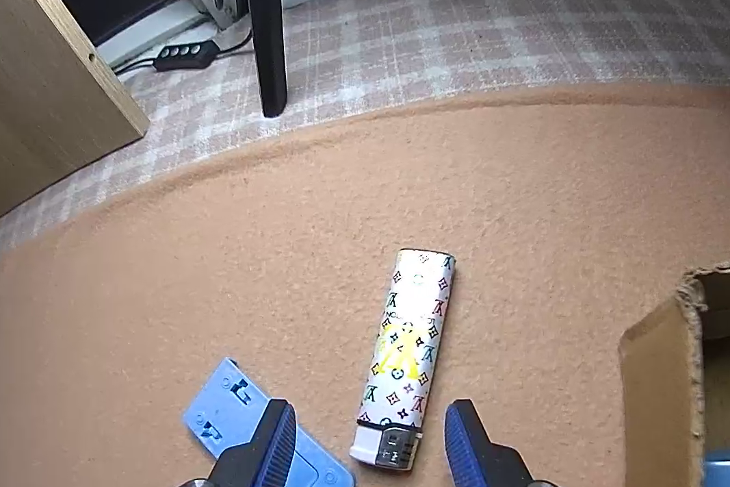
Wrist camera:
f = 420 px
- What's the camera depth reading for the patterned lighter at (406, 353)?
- 0.151 metres
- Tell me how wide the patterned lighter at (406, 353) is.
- 0.023 metres
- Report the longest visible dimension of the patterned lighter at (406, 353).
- 0.082 metres
